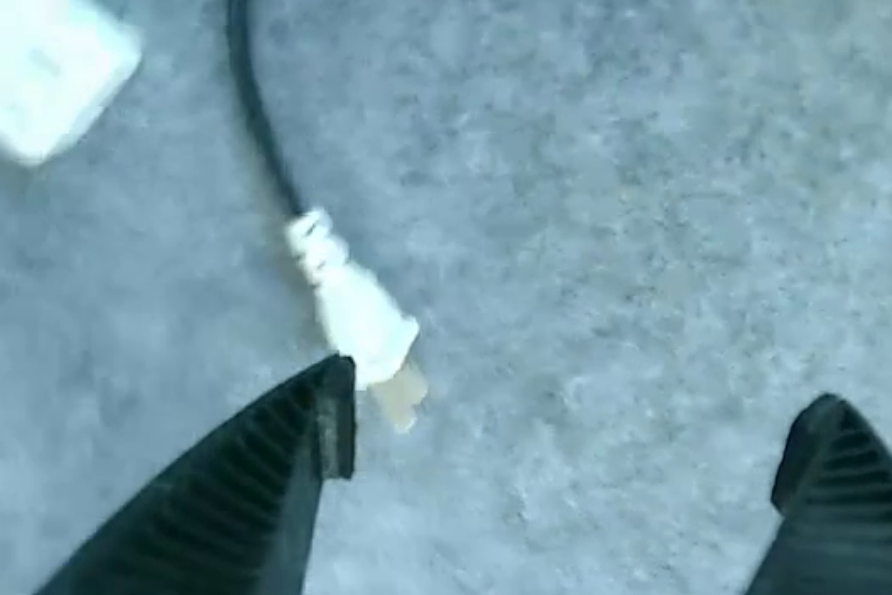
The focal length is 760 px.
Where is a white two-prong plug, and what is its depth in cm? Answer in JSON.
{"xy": [355, 318], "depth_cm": 16.9}
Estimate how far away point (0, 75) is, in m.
0.142
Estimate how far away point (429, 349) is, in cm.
18.2
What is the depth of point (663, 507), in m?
0.202
